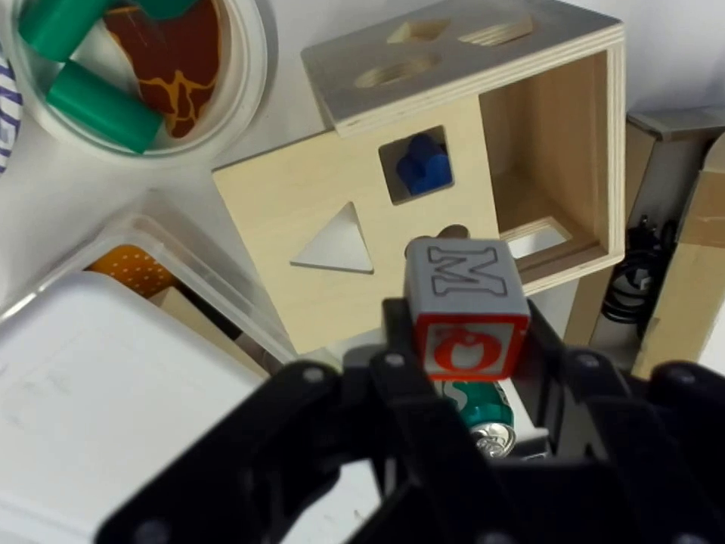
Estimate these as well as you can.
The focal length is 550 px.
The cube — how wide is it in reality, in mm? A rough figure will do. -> About 32 mm across.
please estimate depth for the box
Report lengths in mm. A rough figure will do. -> Estimated at 272 mm.
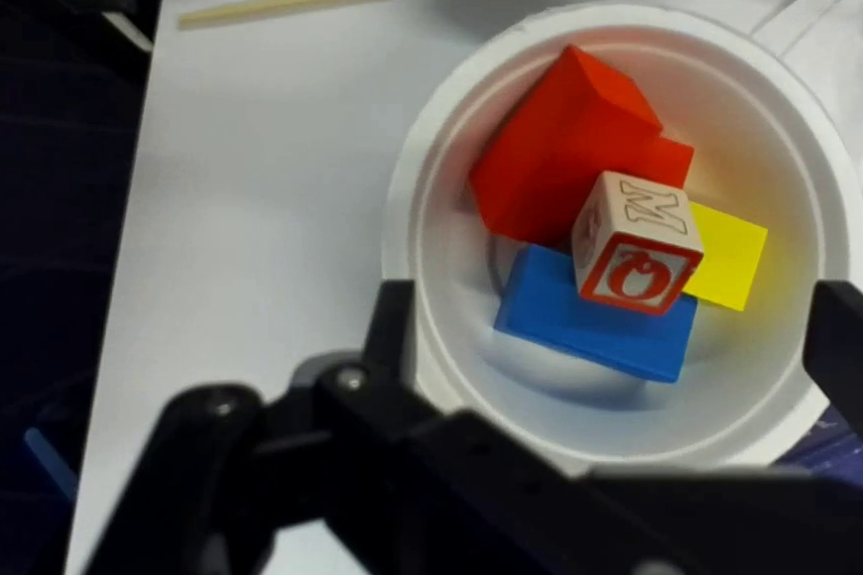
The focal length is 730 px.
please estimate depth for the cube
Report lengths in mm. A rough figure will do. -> Estimated at 214 mm.
